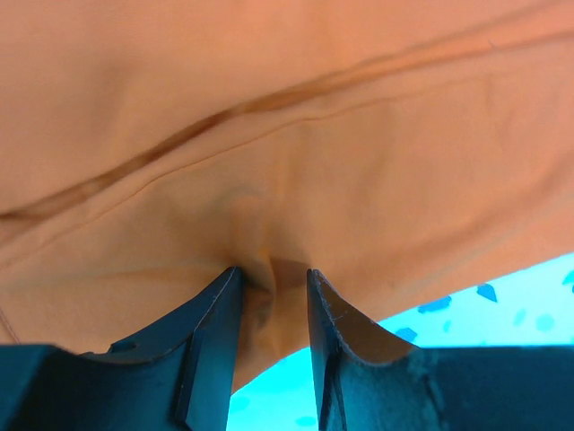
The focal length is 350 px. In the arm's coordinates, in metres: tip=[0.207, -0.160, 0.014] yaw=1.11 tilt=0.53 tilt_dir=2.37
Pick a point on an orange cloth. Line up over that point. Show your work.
Orange cloth: pixel (378, 144)
Where the gripper would land: (272, 272)
Offset right in the image ≈ 0.045 m
Offset up in the image ≈ 0.054 m
Image right, in the arm's axes = (cos(yaw), sin(yaw)) = (cos(1.11), sin(1.11)) = (0.445, 0.896)
Image up, in the arm's axes = (-sin(yaw), cos(yaw)) = (-0.896, 0.445)
Move = offset right × image right + offset up × image up = 0.045 × (0.445, 0.896) + 0.054 × (-0.896, 0.445) = (-0.028, 0.064) m
Target = tip + move = (0.207, -0.160) + (-0.028, 0.064) = (0.179, -0.096) m
Length of the move = √((-0.028)² + 0.064²) = 0.070 m
Already lined up (within 0.02 m)? 0.070 ≥ 0.02, so no
